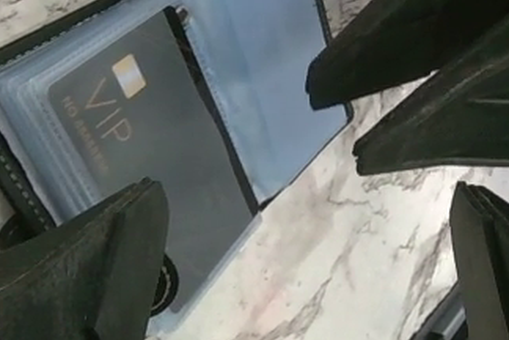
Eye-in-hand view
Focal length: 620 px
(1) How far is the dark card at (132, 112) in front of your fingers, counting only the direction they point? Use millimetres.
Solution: 38
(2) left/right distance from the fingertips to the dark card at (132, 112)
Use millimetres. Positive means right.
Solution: -53
